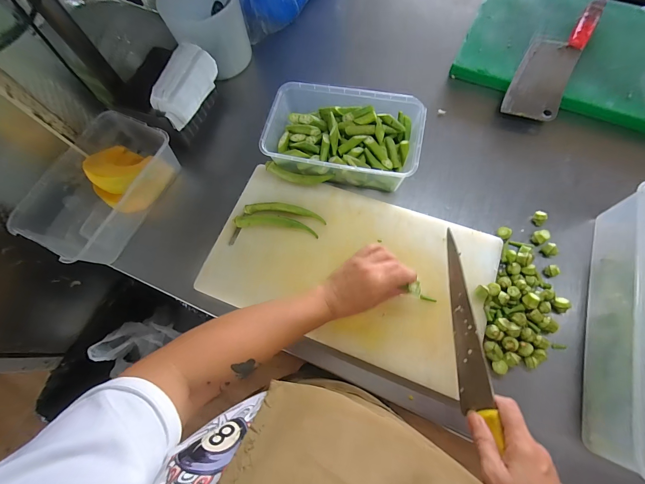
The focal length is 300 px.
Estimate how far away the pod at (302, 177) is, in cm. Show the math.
Edge pixels: (265, 164), (330, 179)
Physical size ≈ 11.6 cm
Size in the image = √((330 − 265)² + (179 − 164)²) = 67 px
Distance from the camera = focal length × physical size ÷ size in the image = 300 × 11.6 ÷ 67 = 51.9 cm
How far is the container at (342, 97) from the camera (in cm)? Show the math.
Edge pixels: (266, 118), (421, 148)
Physical size ≈ 27.4 cm
Size in the image = √((421 − 266)² + (148 − 118)²) = 158 px
Distance from the camera = focal length × physical size ÷ size in the image = 300 × 27.4 ÷ 158 = 52.0 cm
